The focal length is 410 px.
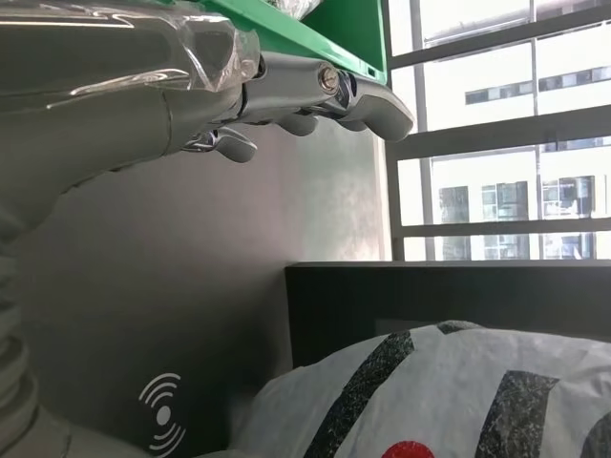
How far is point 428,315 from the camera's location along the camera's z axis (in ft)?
1.045

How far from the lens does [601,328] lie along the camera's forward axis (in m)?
0.265

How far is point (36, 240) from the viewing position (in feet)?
0.583

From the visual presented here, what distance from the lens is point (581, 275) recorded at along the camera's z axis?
0.268 metres

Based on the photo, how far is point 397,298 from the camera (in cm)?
33.0

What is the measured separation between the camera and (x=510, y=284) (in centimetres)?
29.0

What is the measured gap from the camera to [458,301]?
307mm

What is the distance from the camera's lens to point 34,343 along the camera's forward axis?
17.6 cm
